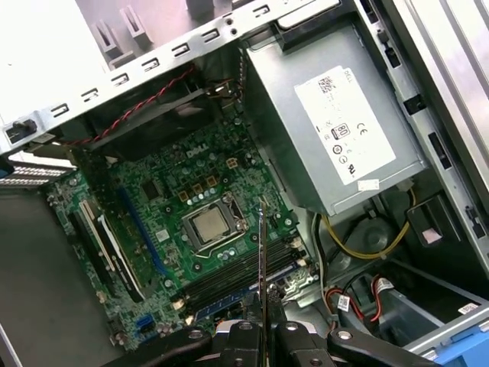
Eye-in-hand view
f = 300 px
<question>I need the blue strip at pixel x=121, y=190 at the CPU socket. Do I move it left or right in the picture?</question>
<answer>Right.</answer>
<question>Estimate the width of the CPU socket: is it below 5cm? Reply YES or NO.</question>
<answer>NO.</answer>
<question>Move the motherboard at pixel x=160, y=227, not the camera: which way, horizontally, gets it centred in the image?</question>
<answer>Right.</answer>
